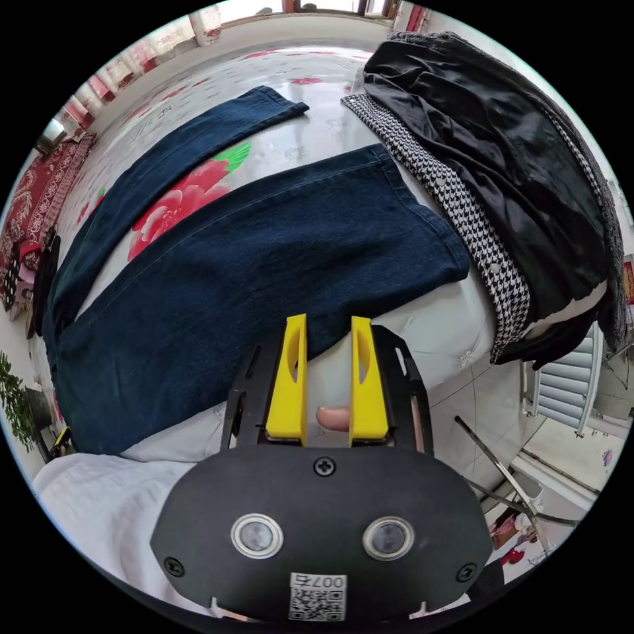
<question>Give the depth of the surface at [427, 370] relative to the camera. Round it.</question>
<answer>22 cm</answer>
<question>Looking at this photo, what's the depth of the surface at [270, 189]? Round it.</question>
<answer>21 cm</answer>
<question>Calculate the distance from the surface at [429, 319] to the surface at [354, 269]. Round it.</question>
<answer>12 cm</answer>
